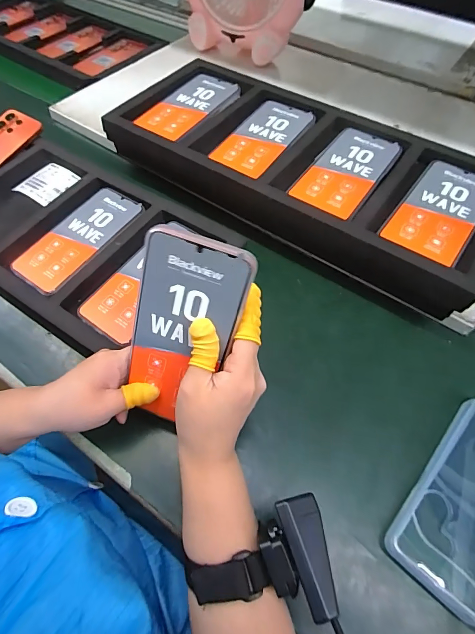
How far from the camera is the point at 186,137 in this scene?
45.9 centimetres

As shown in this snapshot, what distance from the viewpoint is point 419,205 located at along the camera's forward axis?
0.437 metres

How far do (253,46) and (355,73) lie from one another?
205 mm

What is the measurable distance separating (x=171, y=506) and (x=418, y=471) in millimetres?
229

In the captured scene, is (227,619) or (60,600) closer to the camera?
(60,600)

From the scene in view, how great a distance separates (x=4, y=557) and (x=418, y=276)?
1.323 feet

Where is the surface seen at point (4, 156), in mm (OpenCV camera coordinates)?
(-354, -243, 500)

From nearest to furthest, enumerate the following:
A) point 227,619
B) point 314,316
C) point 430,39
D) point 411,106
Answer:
point 227,619 → point 314,316 → point 411,106 → point 430,39

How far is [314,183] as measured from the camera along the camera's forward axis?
44.1cm

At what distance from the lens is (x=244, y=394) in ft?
0.836

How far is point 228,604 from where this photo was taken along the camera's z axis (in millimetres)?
241

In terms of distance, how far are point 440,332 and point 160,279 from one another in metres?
0.332

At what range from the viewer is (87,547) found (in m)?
0.229

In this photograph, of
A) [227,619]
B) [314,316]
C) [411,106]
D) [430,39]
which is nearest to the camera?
[227,619]

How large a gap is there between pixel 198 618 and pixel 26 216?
1.566ft

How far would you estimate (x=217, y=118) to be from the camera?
0.489 metres

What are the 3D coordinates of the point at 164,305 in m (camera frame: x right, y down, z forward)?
(-0.058, -0.009, 0.269)

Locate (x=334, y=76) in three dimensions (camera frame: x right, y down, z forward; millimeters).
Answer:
(179, -471, 735)

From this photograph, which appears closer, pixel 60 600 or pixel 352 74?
pixel 60 600

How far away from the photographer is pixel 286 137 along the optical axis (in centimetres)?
48.8

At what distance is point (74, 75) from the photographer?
0.641 m

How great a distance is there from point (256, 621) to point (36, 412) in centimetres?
21.7

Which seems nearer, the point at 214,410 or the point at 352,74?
the point at 214,410
